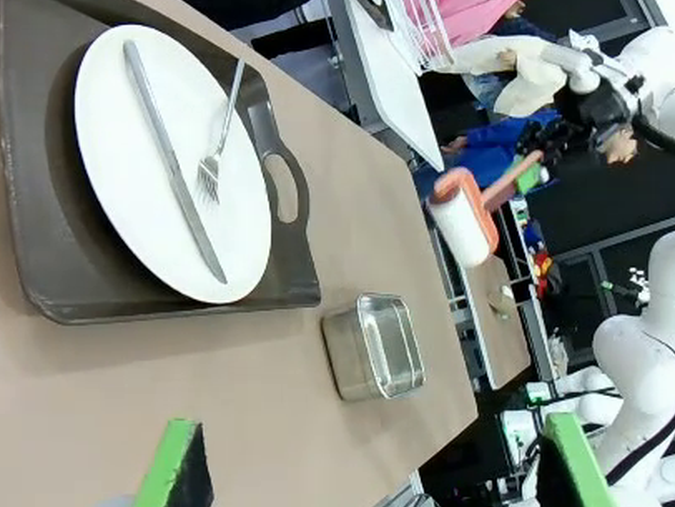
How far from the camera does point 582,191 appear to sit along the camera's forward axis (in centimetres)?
480.7

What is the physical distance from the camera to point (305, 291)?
0.646m

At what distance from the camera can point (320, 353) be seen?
67.7cm

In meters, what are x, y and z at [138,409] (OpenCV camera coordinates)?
(-0.139, 0.108, 0.398)

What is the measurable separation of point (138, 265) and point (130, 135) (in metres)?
0.105

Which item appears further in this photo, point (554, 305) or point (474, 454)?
point (554, 305)

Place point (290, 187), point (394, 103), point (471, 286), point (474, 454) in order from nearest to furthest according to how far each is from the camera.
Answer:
point (290, 187), point (394, 103), point (474, 454), point (471, 286)

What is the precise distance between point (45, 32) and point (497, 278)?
103.66 inches

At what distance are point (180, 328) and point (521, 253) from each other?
431.0 cm

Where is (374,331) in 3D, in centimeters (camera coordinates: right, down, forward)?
(4.5, 9.5, 73.0)

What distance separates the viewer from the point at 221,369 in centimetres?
50.2

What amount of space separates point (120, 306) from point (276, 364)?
0.211m

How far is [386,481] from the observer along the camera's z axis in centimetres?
72.3

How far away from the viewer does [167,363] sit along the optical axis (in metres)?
0.443

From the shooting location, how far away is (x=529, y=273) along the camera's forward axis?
4469 millimetres

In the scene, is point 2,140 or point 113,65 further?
point 113,65

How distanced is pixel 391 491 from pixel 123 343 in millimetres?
455

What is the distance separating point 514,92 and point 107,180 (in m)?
3.318

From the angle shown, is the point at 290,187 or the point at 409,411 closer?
the point at 290,187

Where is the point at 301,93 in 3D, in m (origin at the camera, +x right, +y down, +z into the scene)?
(-0.054, -0.238, 0.880)

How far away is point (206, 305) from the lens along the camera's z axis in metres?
0.493

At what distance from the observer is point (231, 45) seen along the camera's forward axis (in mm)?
707

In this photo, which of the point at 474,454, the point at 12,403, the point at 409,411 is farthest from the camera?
the point at 474,454
